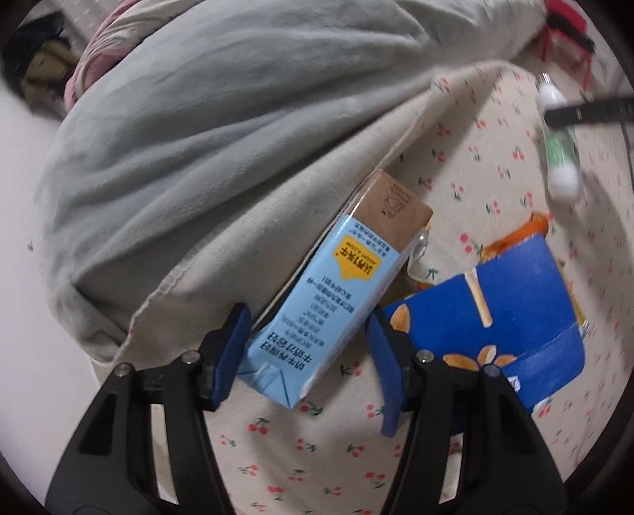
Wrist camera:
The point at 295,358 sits 10.0cm from the camera.
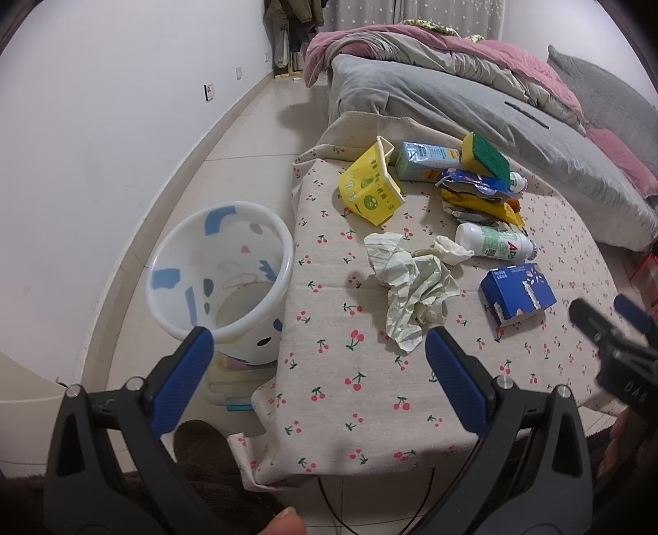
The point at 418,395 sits 16.9cm from the camera.
